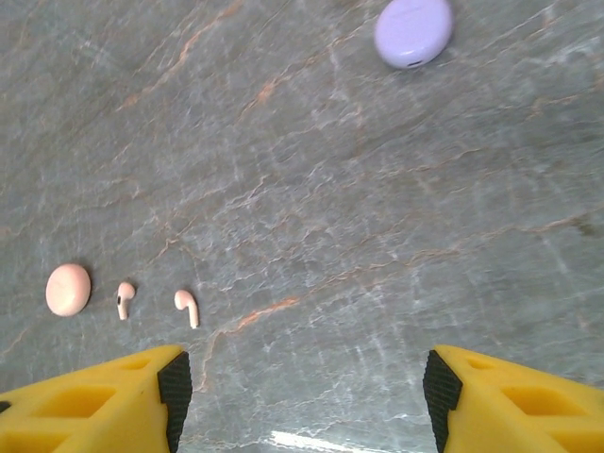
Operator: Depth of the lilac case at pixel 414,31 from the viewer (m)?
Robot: 0.231 metres
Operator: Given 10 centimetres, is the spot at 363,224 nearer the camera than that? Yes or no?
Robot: no
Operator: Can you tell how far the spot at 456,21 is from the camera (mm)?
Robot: 240 millimetres
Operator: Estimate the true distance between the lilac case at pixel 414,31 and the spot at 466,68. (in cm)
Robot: 4.0 centimetres
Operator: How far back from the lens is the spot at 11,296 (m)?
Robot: 0.416 metres
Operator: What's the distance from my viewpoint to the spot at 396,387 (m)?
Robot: 0.221 metres
